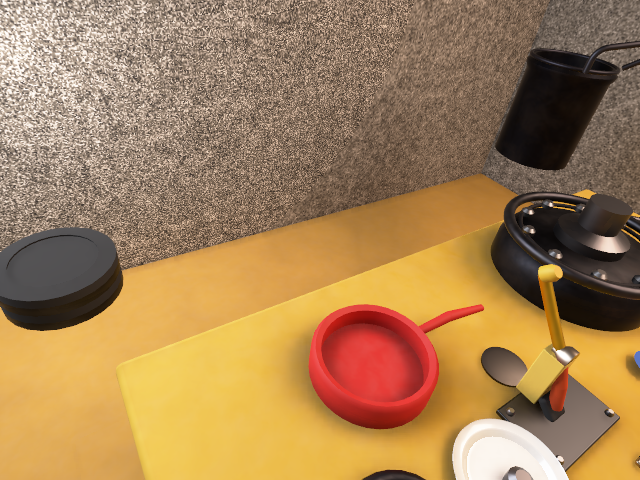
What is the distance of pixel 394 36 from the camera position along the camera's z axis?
2.182 meters

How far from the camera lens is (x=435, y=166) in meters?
3.074

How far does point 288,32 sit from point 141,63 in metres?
0.670

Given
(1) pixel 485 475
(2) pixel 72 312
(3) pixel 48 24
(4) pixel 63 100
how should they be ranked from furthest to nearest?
1. (4) pixel 63 100
2. (3) pixel 48 24
3. (2) pixel 72 312
4. (1) pixel 485 475

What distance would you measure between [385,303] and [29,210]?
1.570 m

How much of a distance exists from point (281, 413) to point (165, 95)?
1.475 metres

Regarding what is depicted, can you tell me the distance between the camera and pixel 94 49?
1489 millimetres

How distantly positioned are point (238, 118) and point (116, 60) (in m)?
0.575

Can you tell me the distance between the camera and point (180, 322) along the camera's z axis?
1.874 m

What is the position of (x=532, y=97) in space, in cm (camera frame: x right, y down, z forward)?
(86.9, -58.3, 164.1)

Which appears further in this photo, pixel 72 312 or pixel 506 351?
pixel 506 351

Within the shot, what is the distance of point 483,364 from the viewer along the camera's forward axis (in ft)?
2.882

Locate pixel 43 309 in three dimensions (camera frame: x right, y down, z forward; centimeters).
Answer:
(-54.4, 13.7, 78.9)

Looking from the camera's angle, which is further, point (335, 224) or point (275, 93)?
point (335, 224)

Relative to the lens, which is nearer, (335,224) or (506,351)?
(506,351)

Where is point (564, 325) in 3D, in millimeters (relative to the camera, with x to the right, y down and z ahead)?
(615, 215, 1009)

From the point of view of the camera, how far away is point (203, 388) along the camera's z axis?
30.24 inches

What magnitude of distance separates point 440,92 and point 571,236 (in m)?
1.846

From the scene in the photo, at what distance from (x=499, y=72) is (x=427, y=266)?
233.6 centimetres

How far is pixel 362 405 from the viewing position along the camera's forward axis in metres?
0.711

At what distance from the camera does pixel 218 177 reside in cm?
209.0

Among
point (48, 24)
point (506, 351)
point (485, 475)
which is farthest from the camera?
point (48, 24)

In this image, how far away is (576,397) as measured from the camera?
32.71 inches
